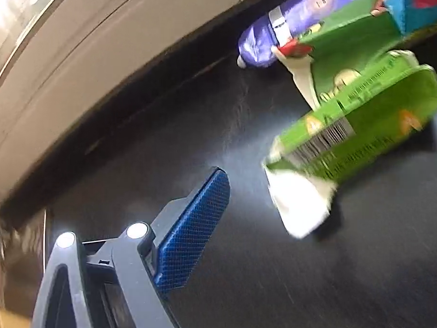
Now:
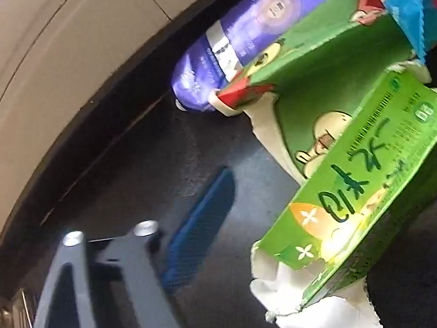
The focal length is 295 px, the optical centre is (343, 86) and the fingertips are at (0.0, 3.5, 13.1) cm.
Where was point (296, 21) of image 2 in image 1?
[333, 12]
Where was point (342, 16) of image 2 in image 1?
[363, 11]
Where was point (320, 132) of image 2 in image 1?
[338, 80]
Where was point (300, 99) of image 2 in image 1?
[328, 61]
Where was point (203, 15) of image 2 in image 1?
[267, 1]
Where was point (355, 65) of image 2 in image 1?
[366, 44]
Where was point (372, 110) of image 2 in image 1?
[371, 74]
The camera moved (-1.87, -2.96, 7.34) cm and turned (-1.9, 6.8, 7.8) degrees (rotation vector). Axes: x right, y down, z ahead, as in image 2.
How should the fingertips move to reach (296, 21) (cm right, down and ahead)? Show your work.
Match in image 1: (333, 12)
Lens distortion: small
Corrected for the turn = (333, 12) rotated by (1.9, -6.8, -7.8) degrees = (287, 5)
Shift in y = 5 - 21 = -16 px
Pixels from centre = 5 - 86 = -81 px
Depth = (focal length × move down - pixels from centre × move ahead) / shift = (295 × (-2.96) - (-81) × 7.34) / (-16) = (-873.2 - (-594.54)) / (-16) = -278.66 / (-16) = 17.4 cm
Right of the camera = (x - centre x) × depth / focal length = (296 - 343) × 17.4 / 295 = -2.8 cm
Down from the camera = (y - centre y) × depth / focal length = (21 - 86) × 17.4 / 295 = -3.8 cm
From the fingertips = (right, down, depth) - fingertips = (-2.8, -3.8, 17.4) - (0.0, 3.5, 13.1) = (-2.8, -7.3, 4.3) cm
Is that point where the fingertips would close? no
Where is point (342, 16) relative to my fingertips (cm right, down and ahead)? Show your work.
Match in image 1: (363, 11)
Lens distortion: small
Corrected for the turn = (363, 11) rotated by (1.9, -6.8, -7.8) degrees = (317, 1)
Shift in x = 317 - 342 = -25 px
Pixels from centre = 317 - 343 = -26 px
Depth = (focal length × move right - pixels from centre × move ahead) / shift = (295 × (-1.87) - (-26) × 7.34) / (-25) = (-551.65 - (-190.84)) / (-25) = -360.81 / (-25) = 14.4 cm
Right of the camera = (x - centre x) × depth / focal length = (342 - 343) × 14.4 / 295 = 0.0 cm
Down from the camera = (y - centre y) × depth / focal length = (16 - 86) × 14.4 / 295 = -3.4 cm
From the fingertips = (right, down, depth) - fingertips = (0.0, -3.4, 14.4) - (0.0, 3.5, 13.1) = (0.0, -6.9, 1.3) cm
Is that point where the fingertips would close? no
